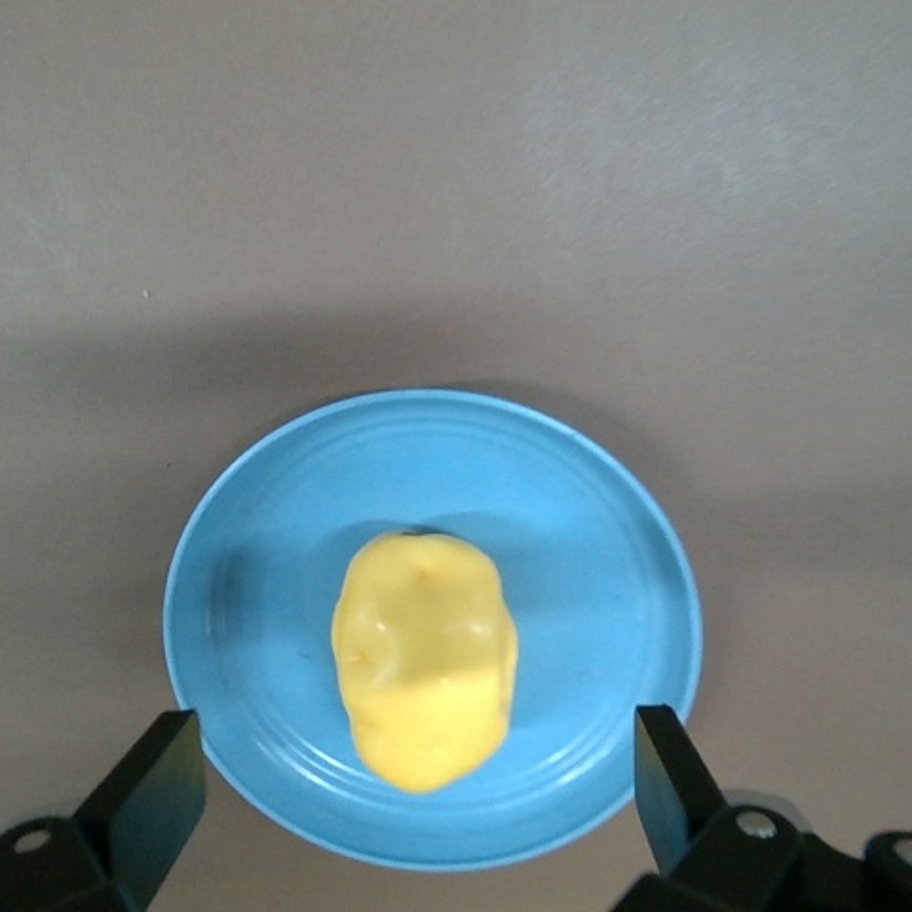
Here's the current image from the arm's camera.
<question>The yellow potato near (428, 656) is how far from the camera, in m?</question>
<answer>Close to 0.235 m.</answer>
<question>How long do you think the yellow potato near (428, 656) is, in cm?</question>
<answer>Roughly 8.9 cm at its longest.</answer>
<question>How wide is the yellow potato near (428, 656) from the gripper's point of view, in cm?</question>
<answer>I'd estimate 6.0 cm.</answer>
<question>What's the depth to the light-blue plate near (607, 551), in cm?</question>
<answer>The light-blue plate near (607, 551) sits about 26.8 cm away.</answer>
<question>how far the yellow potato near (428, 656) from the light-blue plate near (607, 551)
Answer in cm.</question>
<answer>I'd say 7.7 cm.</answer>
